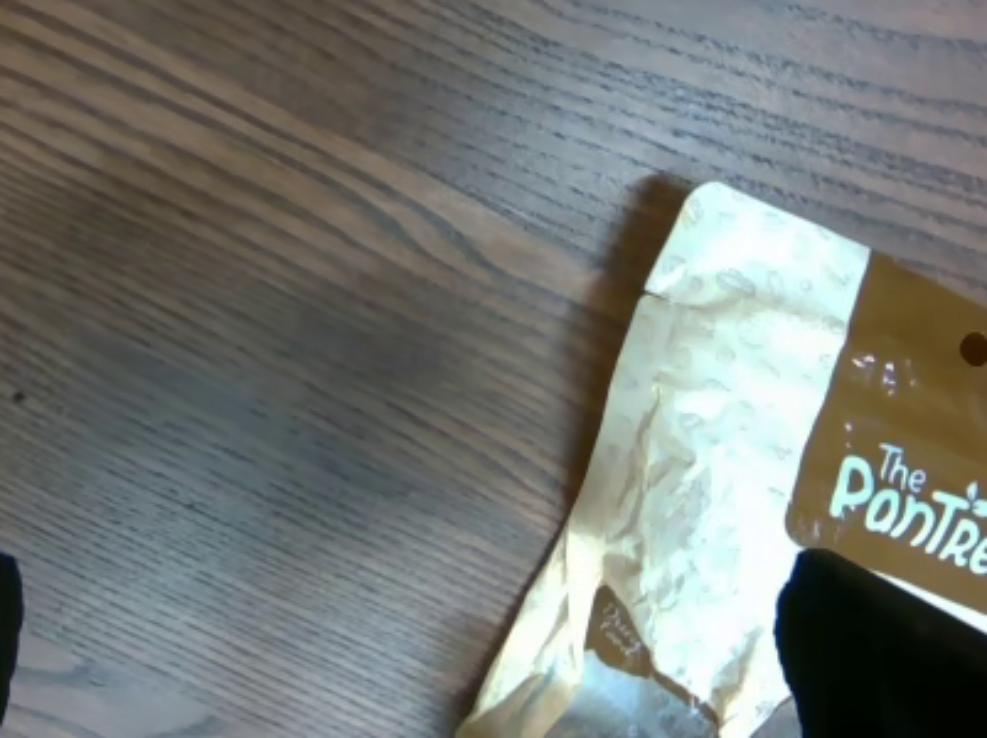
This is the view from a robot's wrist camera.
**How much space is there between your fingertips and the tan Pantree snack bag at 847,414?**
0.127 meters

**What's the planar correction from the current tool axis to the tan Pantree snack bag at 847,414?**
0.100 meters to the right, 0.025 meters down

